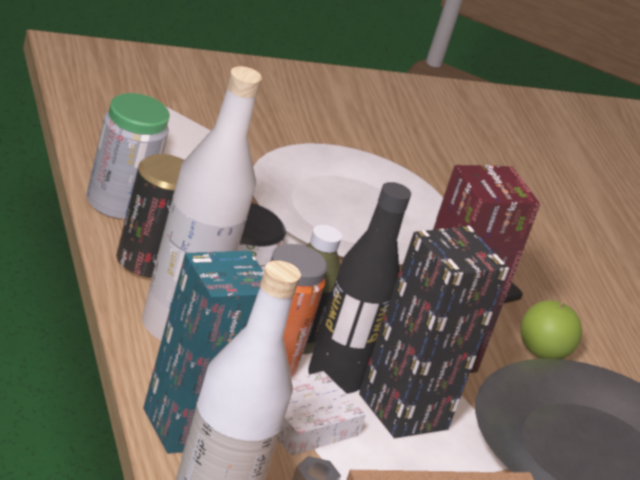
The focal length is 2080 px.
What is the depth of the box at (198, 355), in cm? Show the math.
True span ~ 20.2 cm
Opposite edges: (172, 453), (227, 251)
Apparent span = sqrt((227 - 172)**2 + (453 - 251)**2) = 209 px
Distance = focal length * true span / apparent span = 2080 * 20.2 / 209 = 201.0 cm
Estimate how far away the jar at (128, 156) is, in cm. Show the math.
True span ~ 13.9 cm
Opposite edges: (113, 218), (143, 95)
Apparent span = sqrt((143 - 113)**2 + (218 - 95)**2) = 127 px
Distance = focal length * true span / apparent span = 2080 * 13.9 / 127 = 227.7 cm
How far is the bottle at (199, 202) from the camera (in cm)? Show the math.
True span ~ 7.4 cm
Opposite edges: (174, 195), (246, 215)
Apparent span = sqrt((246 - 174)**2 + (215 - 195)**2) = 75 px
Distance = focal length * true span / apparent span = 2080 * 7.4 / 75 = 205.2 cm
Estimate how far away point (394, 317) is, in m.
2.06
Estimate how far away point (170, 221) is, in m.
2.07
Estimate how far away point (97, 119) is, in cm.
245.5
